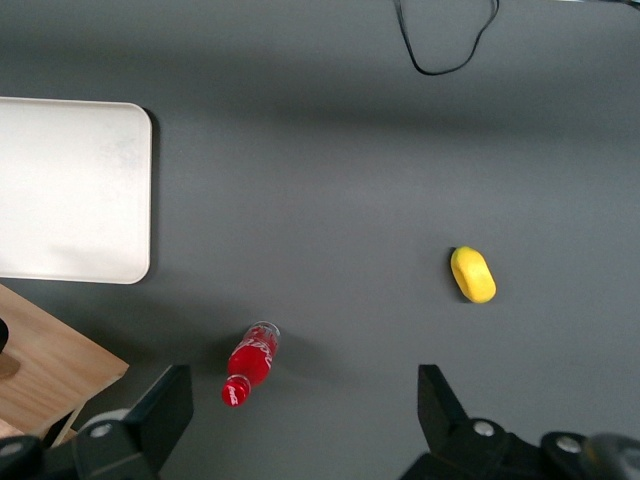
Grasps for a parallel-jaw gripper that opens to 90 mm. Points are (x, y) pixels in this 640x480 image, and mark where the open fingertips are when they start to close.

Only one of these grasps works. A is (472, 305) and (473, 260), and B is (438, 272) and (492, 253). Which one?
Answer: B

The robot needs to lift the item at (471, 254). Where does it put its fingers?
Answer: [[466, 243], [473, 303]]

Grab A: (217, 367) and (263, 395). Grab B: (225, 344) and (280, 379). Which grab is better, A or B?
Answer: A

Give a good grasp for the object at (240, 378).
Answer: [[220, 372], [260, 391]]

